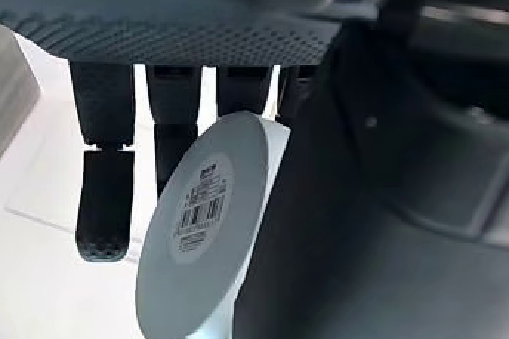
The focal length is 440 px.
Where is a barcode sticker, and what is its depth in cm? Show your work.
Position in the image: (206, 197)
Opposite edges: (186, 263), (218, 155)
Span in the image = sqrt((218 - 186)^2 + (263 - 155)^2) = 113 px
True span: about 2.9 cm
Depth = focal length * true span / span in the image = 440 * 2.9 / 113 = 11.3 cm
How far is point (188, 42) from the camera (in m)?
0.088
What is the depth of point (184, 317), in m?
0.098
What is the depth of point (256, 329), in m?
0.062
